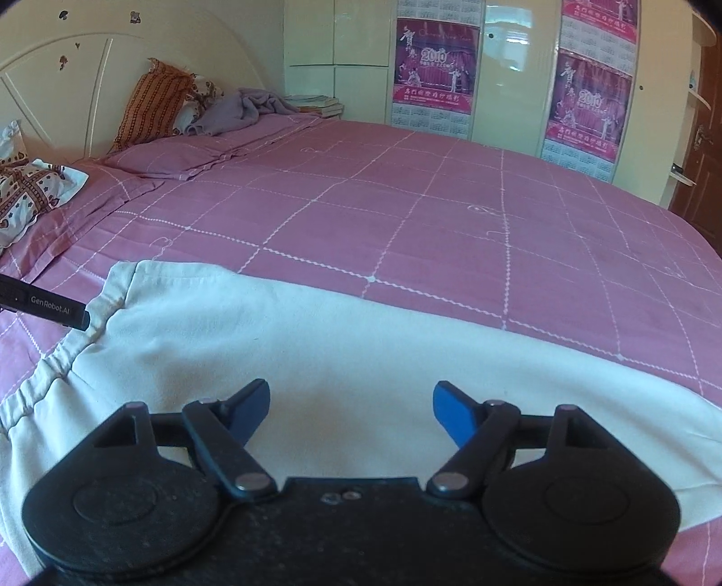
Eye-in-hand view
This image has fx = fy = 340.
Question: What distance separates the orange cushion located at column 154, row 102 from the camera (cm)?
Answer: The camera is 73.2 centimeters from the orange cushion located at column 154, row 102.

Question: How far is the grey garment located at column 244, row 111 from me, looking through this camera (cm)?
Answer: 92.8 centimeters.

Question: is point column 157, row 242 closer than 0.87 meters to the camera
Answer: yep

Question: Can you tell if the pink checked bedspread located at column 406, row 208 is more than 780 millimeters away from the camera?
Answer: nope

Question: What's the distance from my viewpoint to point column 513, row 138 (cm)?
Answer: I'd estimate 130.1 centimeters.

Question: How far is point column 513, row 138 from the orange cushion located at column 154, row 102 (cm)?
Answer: About 146.6 centimeters apart.

